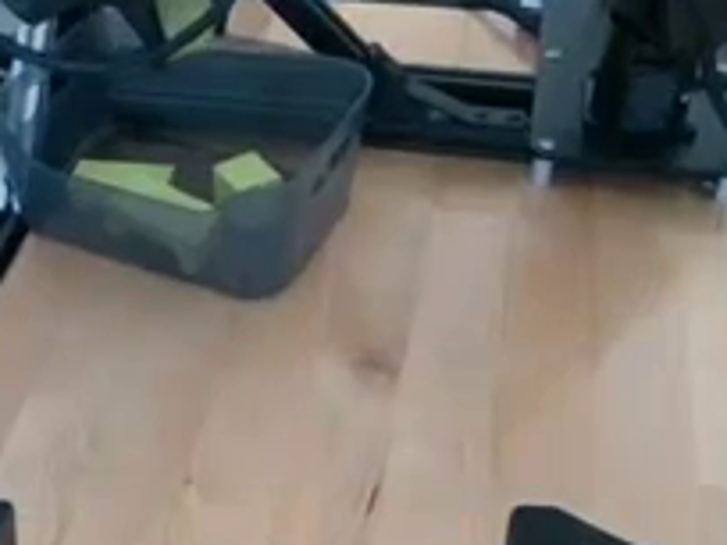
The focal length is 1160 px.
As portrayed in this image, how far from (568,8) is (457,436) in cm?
30.0

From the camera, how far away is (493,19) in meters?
0.899

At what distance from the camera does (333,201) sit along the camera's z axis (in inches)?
26.78

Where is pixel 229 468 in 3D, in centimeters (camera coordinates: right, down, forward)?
(-6.6, 9.5, 56.2)

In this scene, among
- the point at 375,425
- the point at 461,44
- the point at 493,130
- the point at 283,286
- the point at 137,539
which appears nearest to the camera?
the point at 137,539

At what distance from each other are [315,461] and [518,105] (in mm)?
329

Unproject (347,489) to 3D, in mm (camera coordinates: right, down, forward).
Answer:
(-9, 104, 558)

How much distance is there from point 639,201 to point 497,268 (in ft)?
0.362

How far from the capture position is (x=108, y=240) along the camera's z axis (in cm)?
66.9

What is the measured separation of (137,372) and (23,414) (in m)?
0.065

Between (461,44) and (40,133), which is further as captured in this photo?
(461,44)

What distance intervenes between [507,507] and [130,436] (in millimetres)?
185

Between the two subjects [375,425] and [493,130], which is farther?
[493,130]

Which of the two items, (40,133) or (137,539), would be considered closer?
(137,539)

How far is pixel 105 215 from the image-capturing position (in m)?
0.659

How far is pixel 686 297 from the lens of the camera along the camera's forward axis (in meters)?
0.681

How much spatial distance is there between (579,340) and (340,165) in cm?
15.9

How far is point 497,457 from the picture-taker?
22.86 inches

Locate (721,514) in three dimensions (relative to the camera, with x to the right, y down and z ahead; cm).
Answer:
(16.0, 11.2, 56.4)

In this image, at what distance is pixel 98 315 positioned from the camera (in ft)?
2.108

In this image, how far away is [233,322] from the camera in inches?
25.33

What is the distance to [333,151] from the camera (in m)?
0.635

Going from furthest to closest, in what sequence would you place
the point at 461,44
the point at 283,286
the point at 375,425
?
the point at 461,44, the point at 283,286, the point at 375,425
